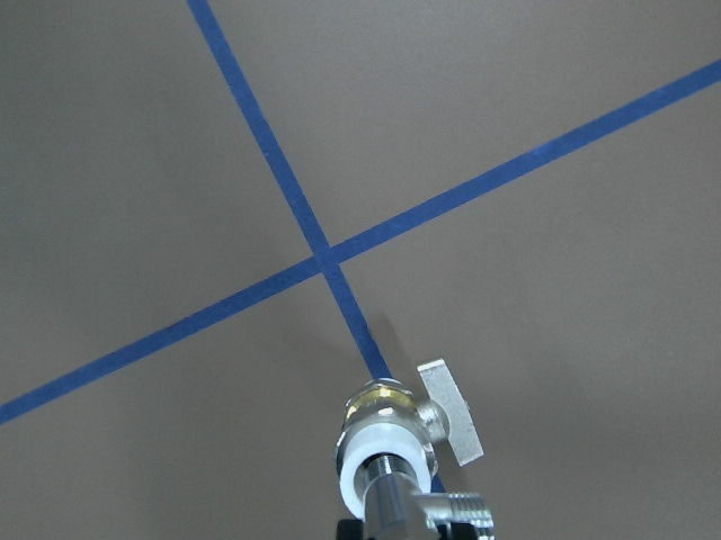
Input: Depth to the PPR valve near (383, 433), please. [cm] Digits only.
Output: 20.7
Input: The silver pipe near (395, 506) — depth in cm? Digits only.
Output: 15.8
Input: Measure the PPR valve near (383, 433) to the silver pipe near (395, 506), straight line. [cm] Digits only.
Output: 4.9
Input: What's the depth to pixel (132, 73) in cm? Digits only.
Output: 28.6
